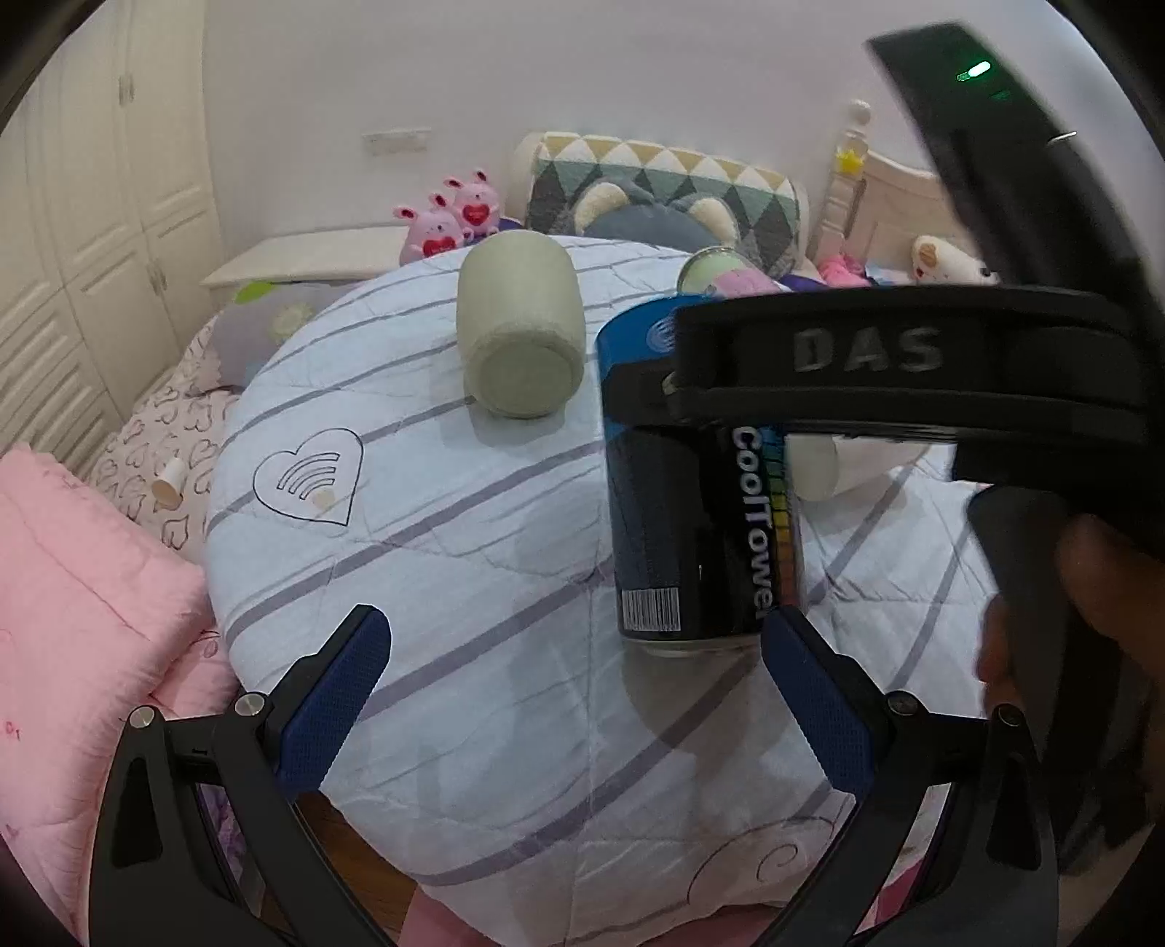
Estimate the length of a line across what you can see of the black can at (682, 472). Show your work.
Actual size ≈ 5.5 cm
Edge pixels: (608, 478), (785, 464)
Size in the image = √((785 - 608)² + (478 - 464)²) = 178 px
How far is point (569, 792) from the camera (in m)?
0.12
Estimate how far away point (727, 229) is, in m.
0.85
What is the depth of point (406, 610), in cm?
16.0
